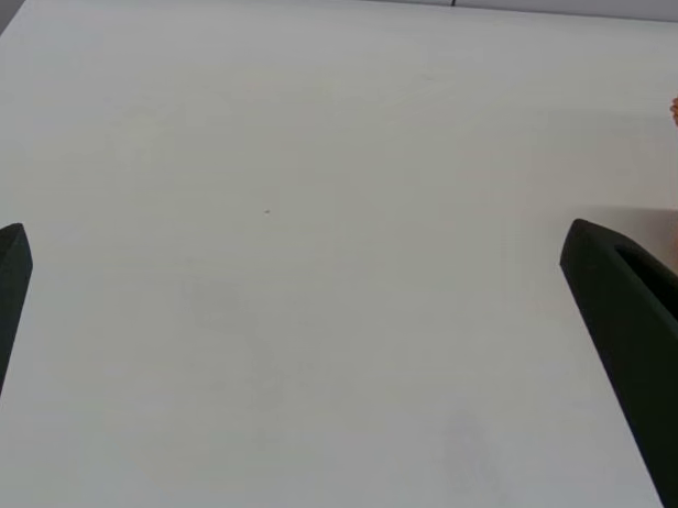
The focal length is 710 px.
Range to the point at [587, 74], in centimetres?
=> 66.2 cm
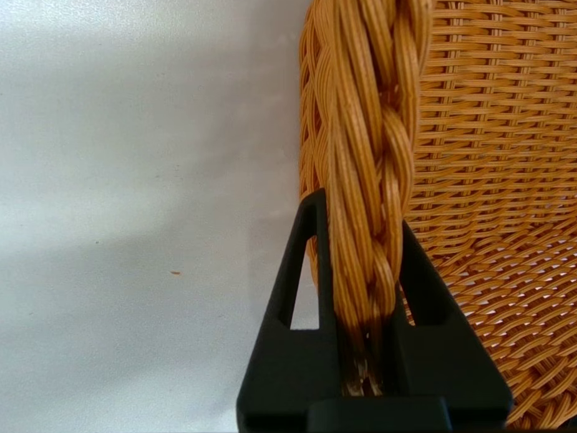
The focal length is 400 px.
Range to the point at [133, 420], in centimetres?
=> 17.1 cm
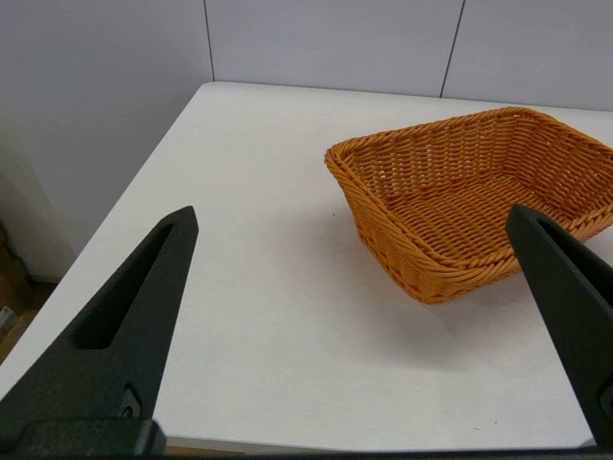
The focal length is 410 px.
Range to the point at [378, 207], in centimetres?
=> 34.3 cm
